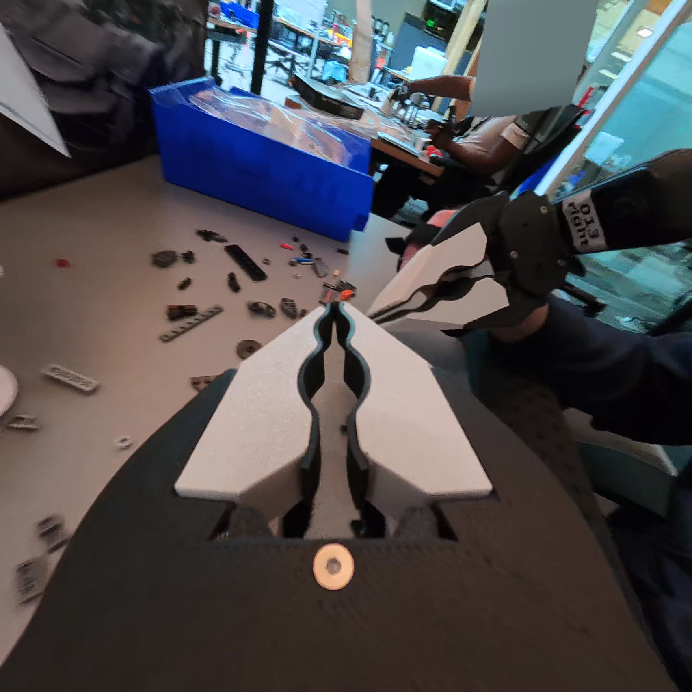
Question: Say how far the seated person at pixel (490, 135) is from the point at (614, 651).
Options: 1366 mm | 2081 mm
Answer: 2081 mm

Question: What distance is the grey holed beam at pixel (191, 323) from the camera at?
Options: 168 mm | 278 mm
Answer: 278 mm

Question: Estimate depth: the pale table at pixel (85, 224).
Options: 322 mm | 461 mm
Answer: 322 mm

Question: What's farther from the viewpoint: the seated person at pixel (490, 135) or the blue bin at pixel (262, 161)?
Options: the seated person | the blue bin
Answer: the seated person

